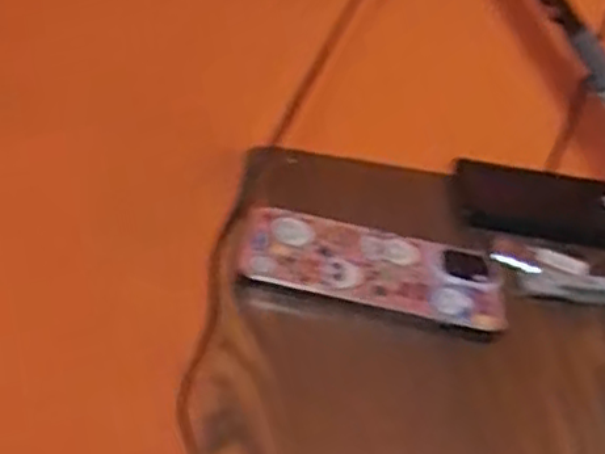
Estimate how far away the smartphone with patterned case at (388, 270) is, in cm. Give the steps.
Endpoints: (242, 240), (503, 296)
Actual size ≈ 14.8 cm
Size in the image = sqrt((503 - 242)^2 + (296 - 240)^2) = 267 px
Focal length ≈ 830 px
Distance = focal length * actual size / size in the image = 830 * 14.8 / 267 = 46.0 cm
